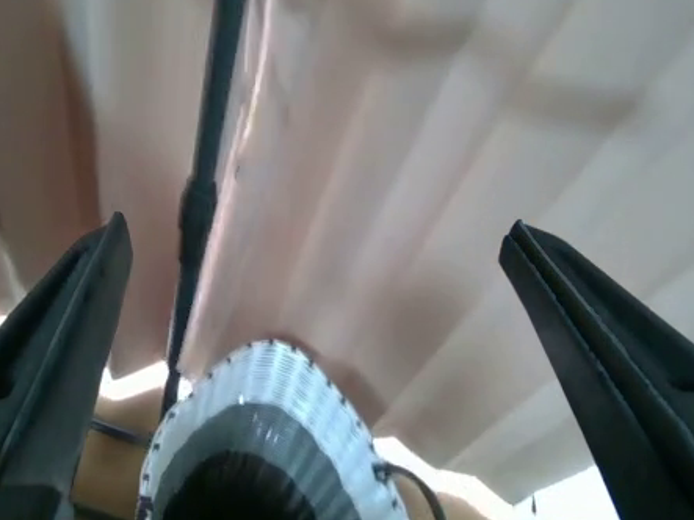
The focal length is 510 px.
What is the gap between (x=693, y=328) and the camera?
741 millimetres

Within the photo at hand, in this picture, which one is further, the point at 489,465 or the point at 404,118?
the point at 489,465

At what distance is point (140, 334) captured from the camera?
104.4 centimetres

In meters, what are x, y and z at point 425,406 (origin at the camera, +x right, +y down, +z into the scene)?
(0.159, 0.301, 1.072)

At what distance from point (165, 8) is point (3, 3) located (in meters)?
0.208

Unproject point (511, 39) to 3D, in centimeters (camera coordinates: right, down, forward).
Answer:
(16.5, -22.3, 53.8)

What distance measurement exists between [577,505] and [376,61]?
980mm

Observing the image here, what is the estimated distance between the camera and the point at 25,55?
593 millimetres

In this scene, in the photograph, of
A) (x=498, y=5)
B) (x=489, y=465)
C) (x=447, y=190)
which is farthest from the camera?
(x=489, y=465)

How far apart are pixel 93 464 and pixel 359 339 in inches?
23.51

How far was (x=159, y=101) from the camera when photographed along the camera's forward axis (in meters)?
0.602

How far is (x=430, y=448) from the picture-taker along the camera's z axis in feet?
3.949

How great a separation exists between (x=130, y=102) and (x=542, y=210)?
53.4cm

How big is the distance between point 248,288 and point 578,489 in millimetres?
796

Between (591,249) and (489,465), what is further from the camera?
(489,465)

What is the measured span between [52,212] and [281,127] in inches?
18.16

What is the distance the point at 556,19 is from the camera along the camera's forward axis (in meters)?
0.521

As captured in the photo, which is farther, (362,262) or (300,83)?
(362,262)

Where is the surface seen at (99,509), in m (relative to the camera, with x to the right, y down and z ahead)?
(-0.474, 0.482, 0.924)

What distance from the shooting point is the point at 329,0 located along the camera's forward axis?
19.77 inches

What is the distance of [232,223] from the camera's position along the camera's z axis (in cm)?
76.8

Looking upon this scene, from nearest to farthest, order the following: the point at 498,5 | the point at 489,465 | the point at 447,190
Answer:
the point at 498,5 → the point at 447,190 → the point at 489,465

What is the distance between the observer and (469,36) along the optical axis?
53.7 cm
